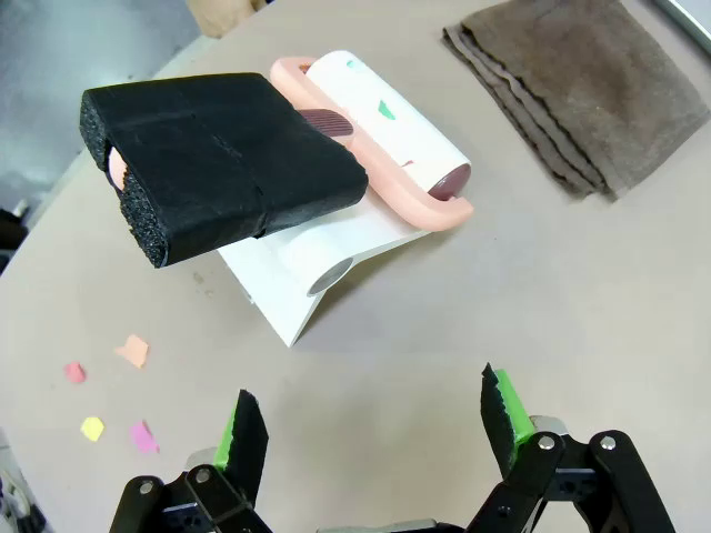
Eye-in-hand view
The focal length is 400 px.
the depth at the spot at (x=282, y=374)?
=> 24.4 centimeters
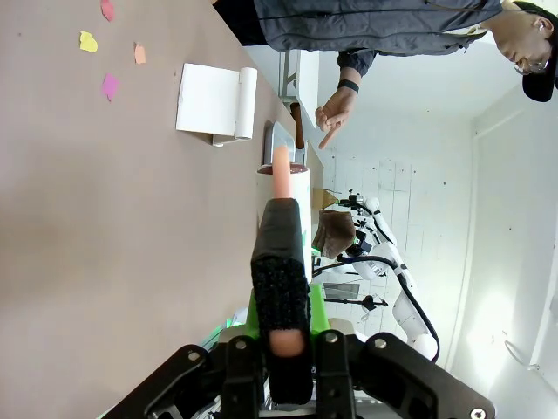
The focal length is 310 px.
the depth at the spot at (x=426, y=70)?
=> 249.4 centimeters
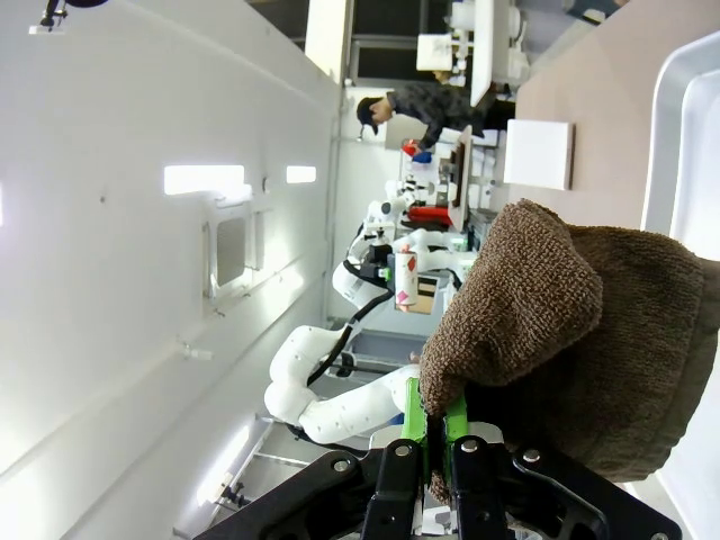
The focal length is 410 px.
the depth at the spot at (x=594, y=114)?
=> 45.4 centimeters
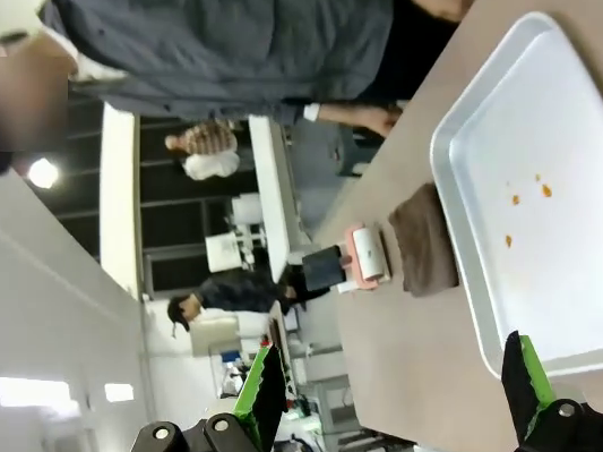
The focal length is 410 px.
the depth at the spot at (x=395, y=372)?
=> 83.4 centimeters
